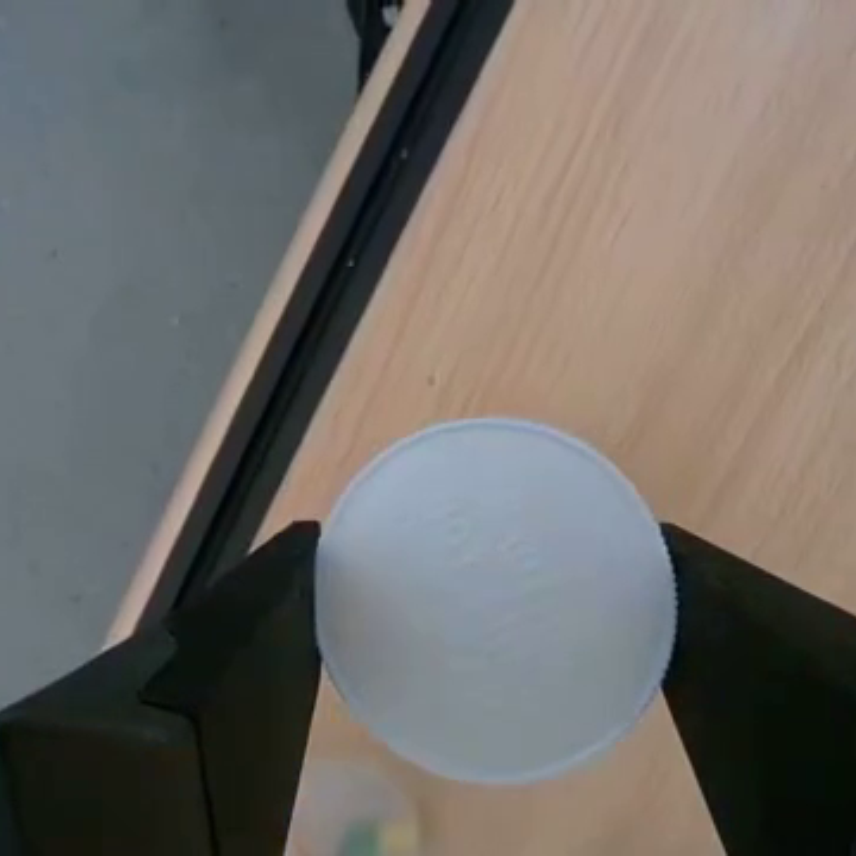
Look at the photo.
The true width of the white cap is 0.042 m.
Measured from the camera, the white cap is 0.088 m away.
